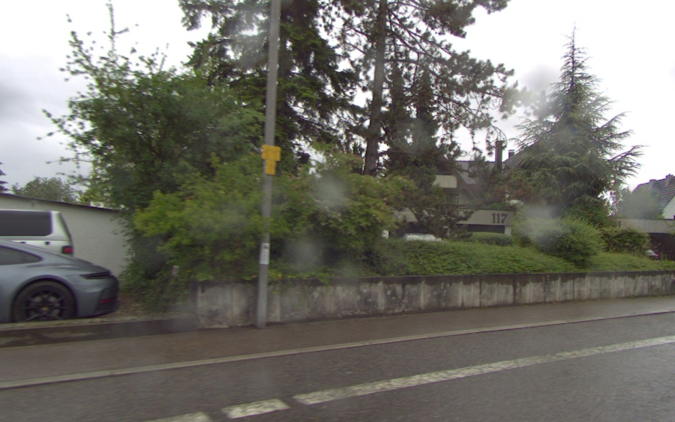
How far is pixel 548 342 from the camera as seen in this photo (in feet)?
22.9

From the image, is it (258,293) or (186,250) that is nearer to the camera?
(258,293)

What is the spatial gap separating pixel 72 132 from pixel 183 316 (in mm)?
4302

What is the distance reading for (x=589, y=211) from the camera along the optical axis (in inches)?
858

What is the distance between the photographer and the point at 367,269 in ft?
29.3

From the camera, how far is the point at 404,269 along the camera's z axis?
30.0ft

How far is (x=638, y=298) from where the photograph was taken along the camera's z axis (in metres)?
12.2

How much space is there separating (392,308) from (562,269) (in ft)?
16.5

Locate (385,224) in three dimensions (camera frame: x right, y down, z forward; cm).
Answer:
(86, 24, 885)

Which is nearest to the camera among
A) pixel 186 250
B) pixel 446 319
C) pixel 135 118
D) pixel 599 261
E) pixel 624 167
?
pixel 186 250

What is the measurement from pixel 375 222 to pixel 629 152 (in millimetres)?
19327

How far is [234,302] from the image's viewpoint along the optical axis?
6.98 meters

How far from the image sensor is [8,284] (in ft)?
19.3

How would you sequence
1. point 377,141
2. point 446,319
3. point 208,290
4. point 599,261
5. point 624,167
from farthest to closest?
1. point 624,167
2. point 377,141
3. point 599,261
4. point 446,319
5. point 208,290

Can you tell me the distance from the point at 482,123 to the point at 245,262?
6.37 metres

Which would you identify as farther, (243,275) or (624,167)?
(624,167)

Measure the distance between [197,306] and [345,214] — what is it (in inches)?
116

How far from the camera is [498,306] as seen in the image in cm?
1001

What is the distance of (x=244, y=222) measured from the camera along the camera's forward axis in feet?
22.5

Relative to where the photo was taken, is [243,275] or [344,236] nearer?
[243,275]

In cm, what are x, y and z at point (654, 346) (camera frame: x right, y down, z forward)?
(439, 182, 697)

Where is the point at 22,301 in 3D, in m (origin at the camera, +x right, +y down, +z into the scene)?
(-4.21, 1.16, 6.15)

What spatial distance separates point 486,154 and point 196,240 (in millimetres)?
9180
